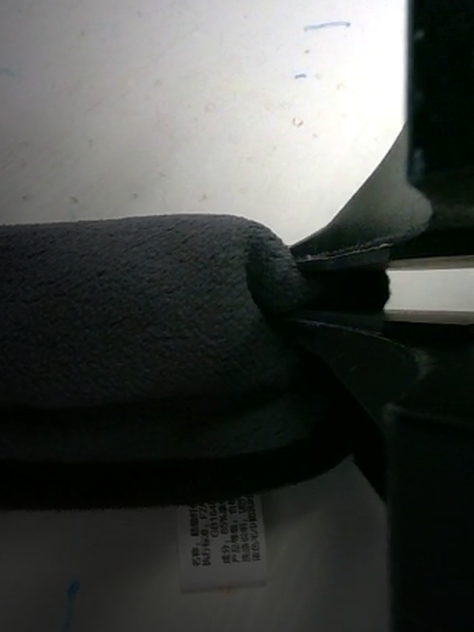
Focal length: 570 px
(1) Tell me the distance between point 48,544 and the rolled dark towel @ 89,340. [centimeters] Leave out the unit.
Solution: 5.2
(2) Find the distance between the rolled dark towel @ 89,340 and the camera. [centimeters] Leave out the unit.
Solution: 12.1
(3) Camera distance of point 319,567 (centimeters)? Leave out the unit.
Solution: 13.8
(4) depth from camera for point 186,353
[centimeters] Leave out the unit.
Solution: 12.4
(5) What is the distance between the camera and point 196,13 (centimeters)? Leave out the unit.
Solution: 25.6
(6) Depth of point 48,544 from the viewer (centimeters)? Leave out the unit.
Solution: 13.4
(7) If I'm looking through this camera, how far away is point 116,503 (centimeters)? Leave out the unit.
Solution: 13.7
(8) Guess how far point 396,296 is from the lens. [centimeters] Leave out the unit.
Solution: 18.2
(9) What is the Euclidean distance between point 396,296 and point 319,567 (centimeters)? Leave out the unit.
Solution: 8.6
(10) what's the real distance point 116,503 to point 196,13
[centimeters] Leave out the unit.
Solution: 22.2
